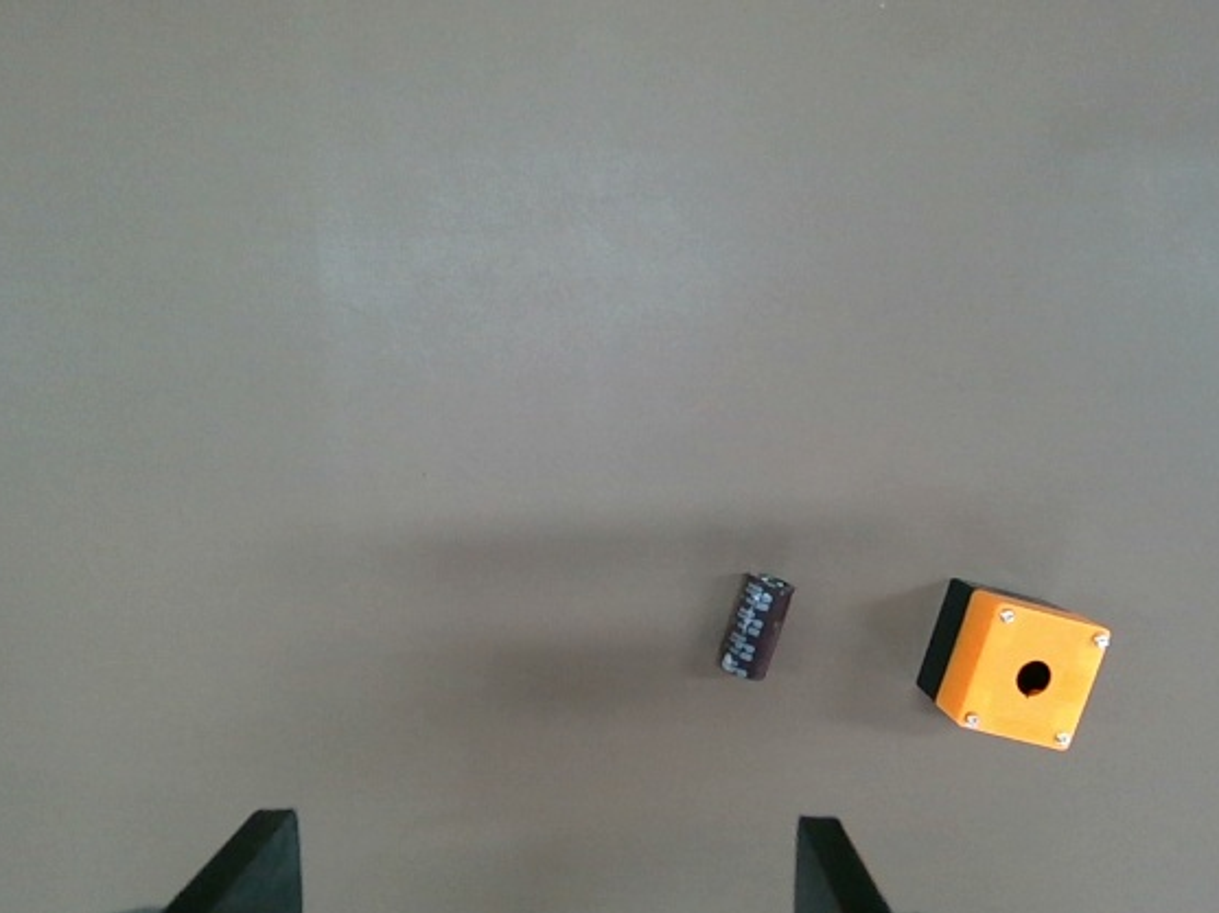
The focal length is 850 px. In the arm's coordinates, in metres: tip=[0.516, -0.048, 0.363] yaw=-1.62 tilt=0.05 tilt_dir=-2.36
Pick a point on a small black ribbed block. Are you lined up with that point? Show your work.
Small black ribbed block: at (760, 625)
Going straight down, the gripper lands at: (566, 537)
Offset right in the picture ≈ 0.117 m
Offset up in the picture ≈ -0.050 m
Picture right, in the arm's axes = (cos(yaw), sin(yaw)) = (cos(-1.62), sin(-1.62)) = (-0.049, -0.999)
Picture up, in the arm's axes = (-sin(yaw), cos(yaw)) = (0.999, -0.049)
Move = offset right × picture right + offset up × picture up = 0.117 × (-0.049, -0.999) + (-0.050) × (0.999, -0.049) = (-0.056, -0.114) m
Goal = tip + move = (0.516, -0.048) + (-0.056, -0.114) = (0.460, -0.162) m
Distance to move = √((-0.056)² + (-0.114)²) = 0.127 m
Lined up (within 0.02 m)? 0.127 ≥ 0.02, so no
